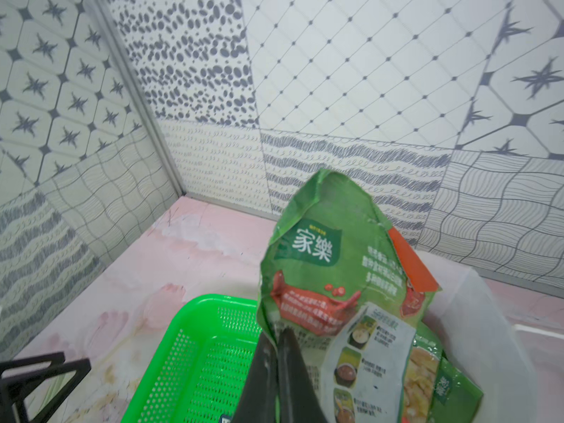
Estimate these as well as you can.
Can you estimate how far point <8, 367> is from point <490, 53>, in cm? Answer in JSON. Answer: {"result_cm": 76.4}
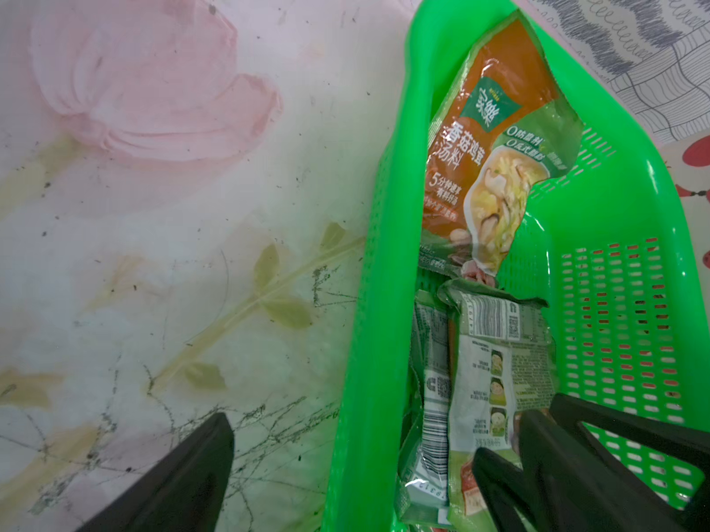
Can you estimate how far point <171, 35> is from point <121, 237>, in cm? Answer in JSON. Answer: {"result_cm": 11.2}
